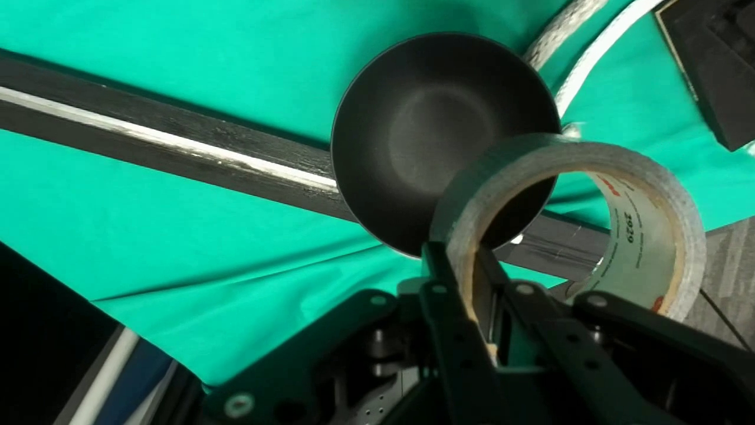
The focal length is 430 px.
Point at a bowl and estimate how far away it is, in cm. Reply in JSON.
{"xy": [436, 118], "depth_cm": 36.2}
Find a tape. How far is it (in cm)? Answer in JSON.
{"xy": [642, 236], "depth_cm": 18.1}
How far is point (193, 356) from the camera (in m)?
0.582
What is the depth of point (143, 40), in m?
0.334
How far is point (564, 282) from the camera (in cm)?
47.9
